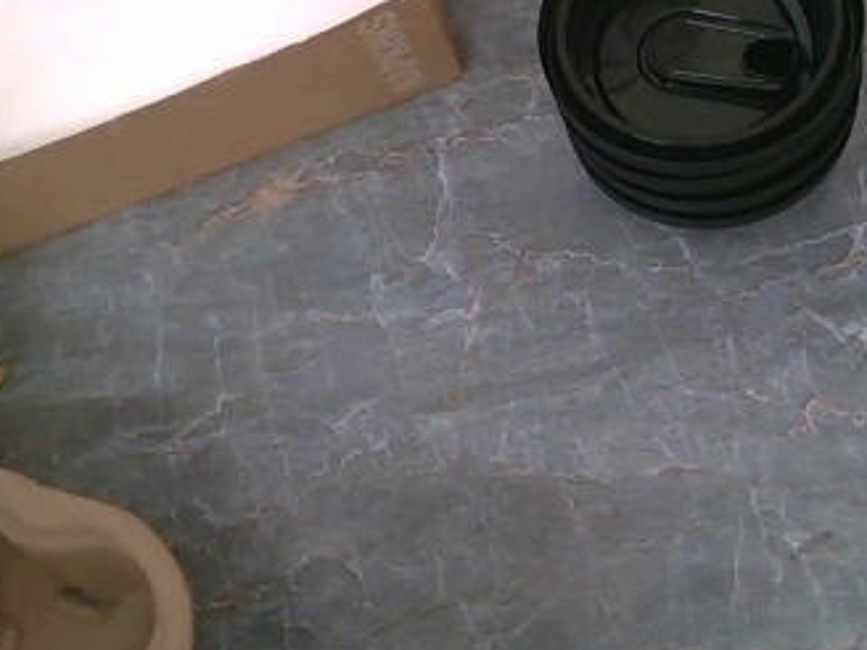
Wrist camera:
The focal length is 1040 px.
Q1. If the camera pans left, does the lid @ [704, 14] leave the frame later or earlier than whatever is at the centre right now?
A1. Earlier

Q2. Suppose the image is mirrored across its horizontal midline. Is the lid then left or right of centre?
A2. Right

